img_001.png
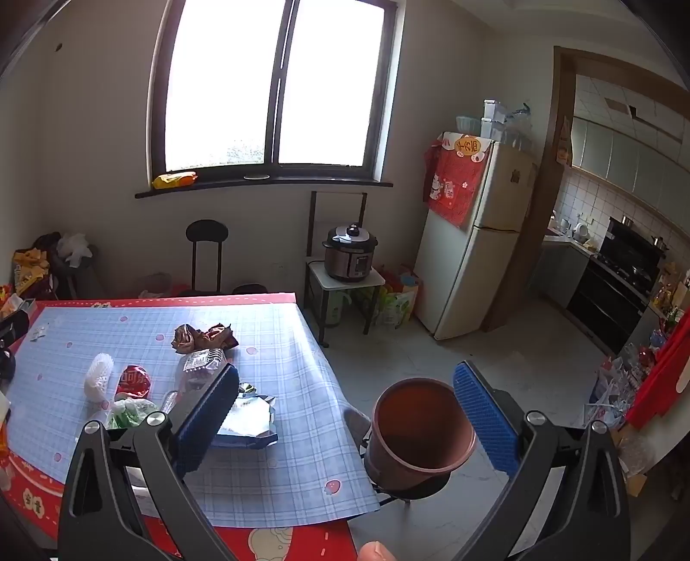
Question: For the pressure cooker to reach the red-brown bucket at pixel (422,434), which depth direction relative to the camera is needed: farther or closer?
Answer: closer

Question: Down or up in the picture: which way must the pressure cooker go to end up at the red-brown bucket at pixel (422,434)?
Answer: down

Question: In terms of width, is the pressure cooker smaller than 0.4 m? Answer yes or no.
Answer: yes

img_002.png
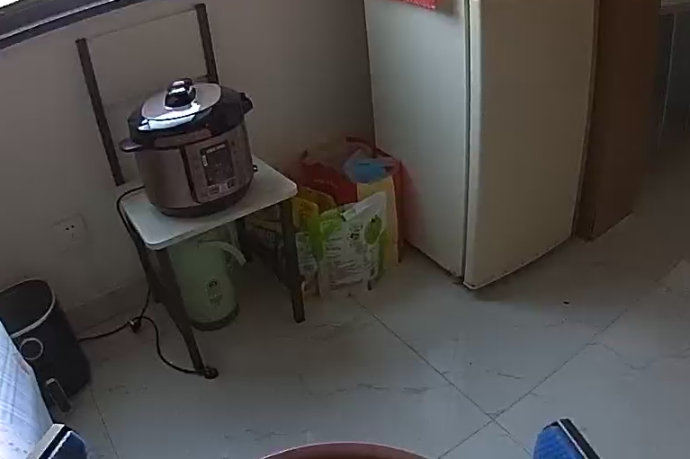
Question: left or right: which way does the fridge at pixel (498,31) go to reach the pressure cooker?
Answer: left

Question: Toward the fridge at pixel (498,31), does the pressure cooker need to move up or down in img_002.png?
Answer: up

